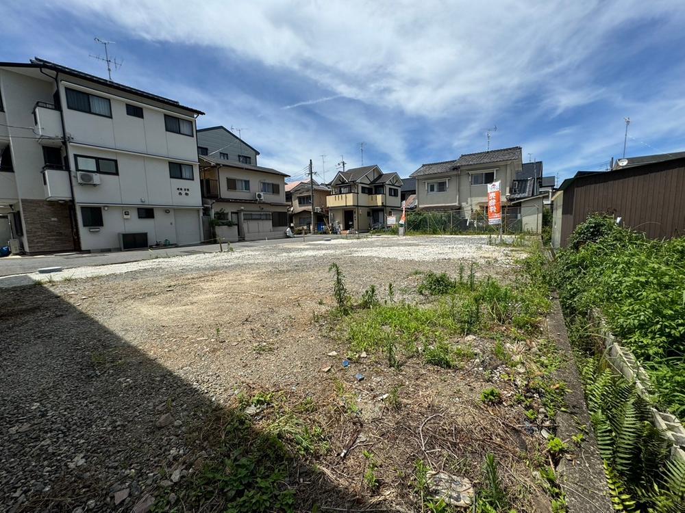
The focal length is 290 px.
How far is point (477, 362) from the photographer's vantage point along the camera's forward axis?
239 cm

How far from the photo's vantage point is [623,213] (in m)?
6.06

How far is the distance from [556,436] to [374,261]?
6431 millimetres

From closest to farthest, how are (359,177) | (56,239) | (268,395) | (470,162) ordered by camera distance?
(268,395)
(56,239)
(470,162)
(359,177)

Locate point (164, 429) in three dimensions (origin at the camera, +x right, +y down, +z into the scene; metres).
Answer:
(-1.07, 1.05, 1.77)

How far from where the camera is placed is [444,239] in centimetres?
1561

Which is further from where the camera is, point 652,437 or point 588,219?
point 588,219

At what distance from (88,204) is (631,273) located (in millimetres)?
19431

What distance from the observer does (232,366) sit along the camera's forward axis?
248 centimetres

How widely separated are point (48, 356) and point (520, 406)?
408 centimetres

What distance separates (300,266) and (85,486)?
619 centimetres

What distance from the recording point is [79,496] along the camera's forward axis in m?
1.37

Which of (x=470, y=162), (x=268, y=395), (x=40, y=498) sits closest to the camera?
(x=40, y=498)

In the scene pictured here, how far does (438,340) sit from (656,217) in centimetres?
591

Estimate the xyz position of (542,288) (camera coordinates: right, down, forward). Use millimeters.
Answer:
(2947, 470, 4328)

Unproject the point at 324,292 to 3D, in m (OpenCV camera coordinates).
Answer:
(-0.29, 0.58, 4.75)

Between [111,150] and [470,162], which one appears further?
[470,162]

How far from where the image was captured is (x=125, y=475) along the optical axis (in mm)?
1468

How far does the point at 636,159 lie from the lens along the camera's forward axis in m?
14.3

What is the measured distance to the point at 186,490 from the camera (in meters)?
1.37

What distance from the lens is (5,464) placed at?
1.54 m

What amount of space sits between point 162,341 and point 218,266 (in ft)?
17.3

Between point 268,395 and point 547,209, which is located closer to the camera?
point 268,395
